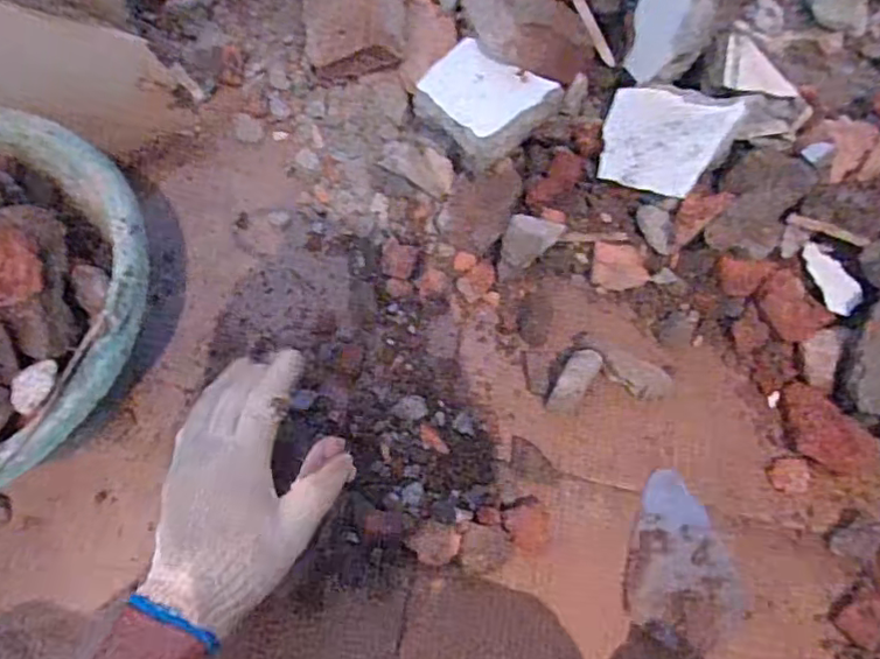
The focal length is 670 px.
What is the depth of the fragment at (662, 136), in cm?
53.4
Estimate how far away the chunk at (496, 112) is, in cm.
55.5
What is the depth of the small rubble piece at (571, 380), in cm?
55.4
